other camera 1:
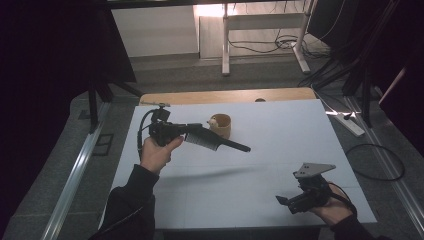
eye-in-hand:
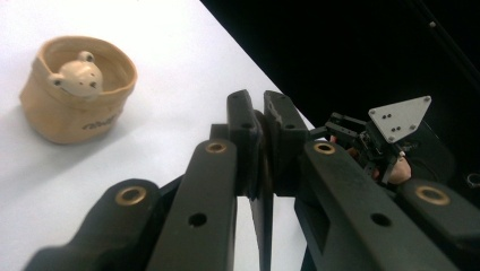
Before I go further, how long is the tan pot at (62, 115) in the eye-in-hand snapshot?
4.2 in
